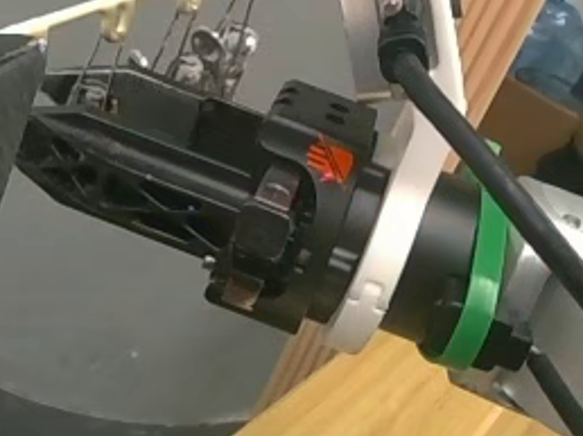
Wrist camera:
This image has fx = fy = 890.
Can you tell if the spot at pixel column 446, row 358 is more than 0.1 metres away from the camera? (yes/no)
yes

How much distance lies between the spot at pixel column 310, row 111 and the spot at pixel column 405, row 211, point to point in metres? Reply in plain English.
As the crow flies, the spot at pixel column 310, row 111 to the spot at pixel column 405, row 211 is 0.044 metres.

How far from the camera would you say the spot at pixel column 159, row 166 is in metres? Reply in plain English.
Seen from the camera, the spot at pixel column 159, row 166 lies at a depth of 0.254 metres.

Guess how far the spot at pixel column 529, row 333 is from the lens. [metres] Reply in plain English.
The spot at pixel column 529, row 333 is at a depth of 0.259 metres.

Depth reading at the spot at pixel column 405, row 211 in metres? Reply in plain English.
Relative to the camera, the spot at pixel column 405, row 211 sits at a depth of 0.256 metres.

